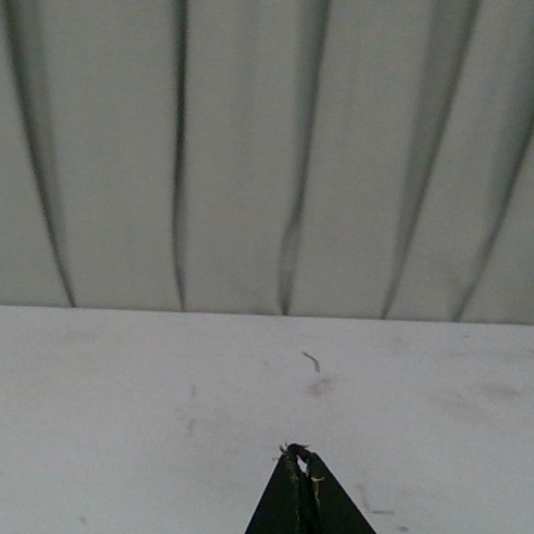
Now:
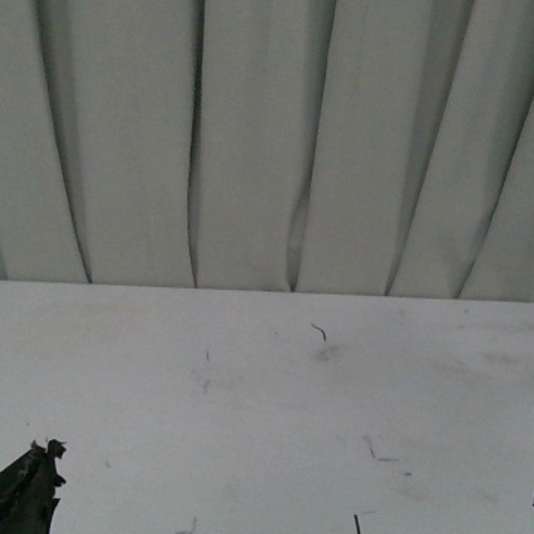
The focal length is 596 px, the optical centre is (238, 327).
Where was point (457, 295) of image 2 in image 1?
[457, 318]
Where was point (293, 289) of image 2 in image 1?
[285, 312]
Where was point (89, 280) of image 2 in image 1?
[72, 303]
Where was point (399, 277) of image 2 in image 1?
[396, 300]
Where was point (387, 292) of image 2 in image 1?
[384, 315]
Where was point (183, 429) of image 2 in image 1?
[165, 476]
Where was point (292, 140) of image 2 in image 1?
[282, 161]
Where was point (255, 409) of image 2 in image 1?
[242, 453]
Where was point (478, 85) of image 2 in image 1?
[481, 104]
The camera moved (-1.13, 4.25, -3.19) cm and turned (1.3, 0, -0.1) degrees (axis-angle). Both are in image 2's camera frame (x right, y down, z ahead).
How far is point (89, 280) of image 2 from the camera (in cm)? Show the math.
Match in image 1: (72, 303)
Lens distortion: small
With the camera's turn undone = (72, 303) rotated by (-1.3, 0, 0.1) degrees = (72, 316)
Disparity in y = 316 − 280 = 36 px
Pixels from centre = 316 − 327 = -11 px
Depth = (focal length × move down − pixels from centre × move ahead) / disparity = (596 × 4.25 − (-11) × (-3.19)) / 36 = (2533 − 35.09) / 36 = 2497.91 / 36 = 69.4 cm
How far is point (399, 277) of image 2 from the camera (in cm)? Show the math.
Match in image 1: (396, 300)
Lens distortion: small
With the camera's turn undone = (396, 300) rotated by (-1.3, 0, 0.1) degrees = (396, 314)
Disparity in y = 314 − 277 = 37 px
Pixels from centre = 314 − 327 = -13 px
Depth = (focal length × move down − pixels from centre × move ahead) / disparity = (596 × 4.25 − (-13) × (-3.19)) / 37 = (2533 − 41.47) / 37 = 2491.53 / 37 = 67.3 cm
